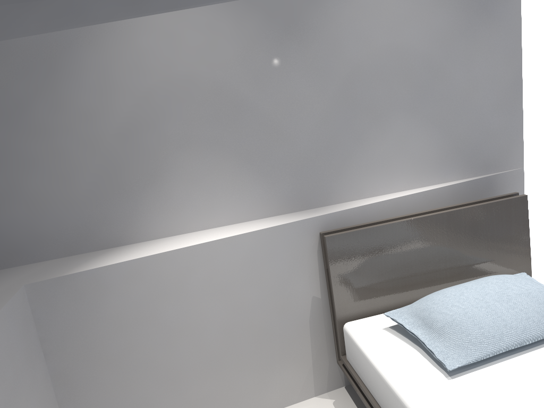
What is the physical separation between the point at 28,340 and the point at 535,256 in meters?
3.39

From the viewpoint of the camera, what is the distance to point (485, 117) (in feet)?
7.80

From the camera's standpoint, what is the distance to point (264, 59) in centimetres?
209

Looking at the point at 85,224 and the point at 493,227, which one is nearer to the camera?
the point at 85,224

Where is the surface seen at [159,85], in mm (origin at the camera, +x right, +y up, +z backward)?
(-481, 506, -2018)

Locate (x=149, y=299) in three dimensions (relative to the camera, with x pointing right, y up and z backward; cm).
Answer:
(-51, -40, -196)

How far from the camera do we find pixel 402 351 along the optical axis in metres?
1.84

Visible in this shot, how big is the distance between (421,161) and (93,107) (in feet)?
5.09

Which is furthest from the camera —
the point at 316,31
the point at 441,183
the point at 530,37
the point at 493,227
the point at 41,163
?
the point at 530,37

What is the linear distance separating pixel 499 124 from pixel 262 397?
70.6 inches

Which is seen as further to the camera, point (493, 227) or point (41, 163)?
point (493, 227)

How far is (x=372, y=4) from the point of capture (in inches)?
84.3

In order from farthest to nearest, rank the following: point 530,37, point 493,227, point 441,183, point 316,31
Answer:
point 530,37, point 441,183, point 493,227, point 316,31

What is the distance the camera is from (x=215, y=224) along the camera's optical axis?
2193 mm

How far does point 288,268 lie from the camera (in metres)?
2.14

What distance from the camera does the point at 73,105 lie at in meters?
1.96

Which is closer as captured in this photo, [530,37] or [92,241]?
[92,241]

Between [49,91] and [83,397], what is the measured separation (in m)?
1.27

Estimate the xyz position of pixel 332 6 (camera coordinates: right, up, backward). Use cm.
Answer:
(27, 88, -211)

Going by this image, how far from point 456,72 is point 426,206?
667mm

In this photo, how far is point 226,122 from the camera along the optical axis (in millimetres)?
2109

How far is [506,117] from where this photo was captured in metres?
2.40

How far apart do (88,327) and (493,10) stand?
7.66ft
